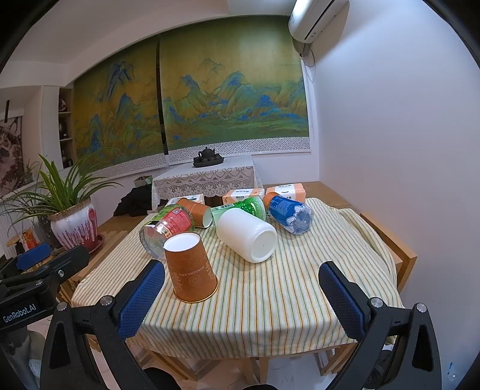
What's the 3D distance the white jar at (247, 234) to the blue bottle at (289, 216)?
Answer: Around 118 mm, point to point.
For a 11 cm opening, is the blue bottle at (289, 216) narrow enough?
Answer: yes
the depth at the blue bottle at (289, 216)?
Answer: 359 mm.
